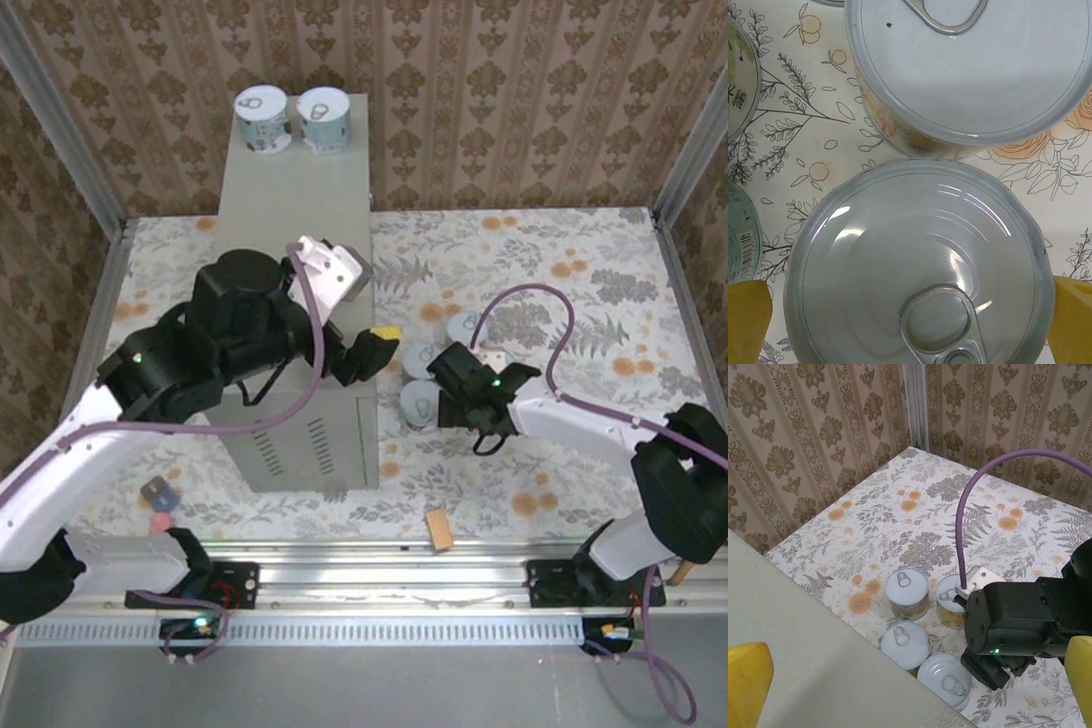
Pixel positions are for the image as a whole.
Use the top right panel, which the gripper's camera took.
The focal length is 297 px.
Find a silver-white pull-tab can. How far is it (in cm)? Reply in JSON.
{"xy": [914, 242], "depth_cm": 8.0}
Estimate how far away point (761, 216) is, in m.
0.137
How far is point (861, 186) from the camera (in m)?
0.080
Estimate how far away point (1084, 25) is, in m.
0.084
